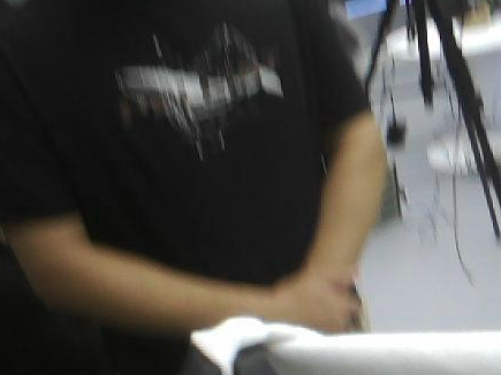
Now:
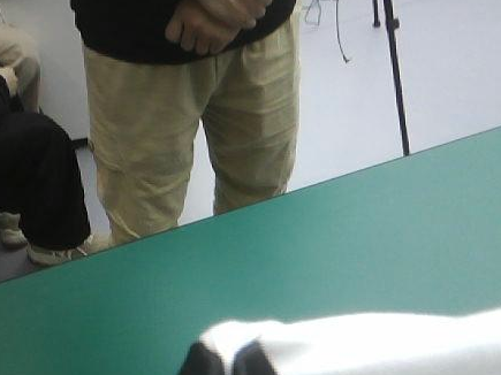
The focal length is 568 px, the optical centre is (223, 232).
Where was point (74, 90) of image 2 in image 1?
hidden
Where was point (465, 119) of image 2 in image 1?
out of view
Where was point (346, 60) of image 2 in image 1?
[471, 281]
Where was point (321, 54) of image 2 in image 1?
[443, 274]
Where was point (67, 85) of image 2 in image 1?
hidden
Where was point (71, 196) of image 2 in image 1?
out of view
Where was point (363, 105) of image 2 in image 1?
[496, 332]
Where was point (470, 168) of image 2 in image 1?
out of view
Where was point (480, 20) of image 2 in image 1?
out of view
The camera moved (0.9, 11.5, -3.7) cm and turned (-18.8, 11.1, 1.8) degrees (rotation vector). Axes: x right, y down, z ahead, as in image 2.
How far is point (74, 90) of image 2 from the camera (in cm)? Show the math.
Match in image 1: hidden, so can't triangulate
Depth by eye ≈ 200.6 cm
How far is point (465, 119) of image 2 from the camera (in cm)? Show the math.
Match in image 1: out of view, so can't triangulate
Depth by eye ≈ 192.8 cm
